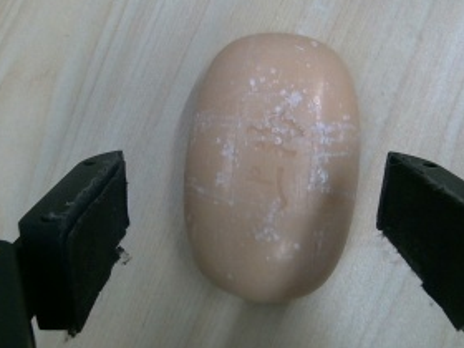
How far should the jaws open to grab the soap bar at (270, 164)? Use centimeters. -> 5.8 cm
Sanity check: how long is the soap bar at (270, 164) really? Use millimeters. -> 90 mm
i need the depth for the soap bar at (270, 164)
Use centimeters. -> 11.4 cm
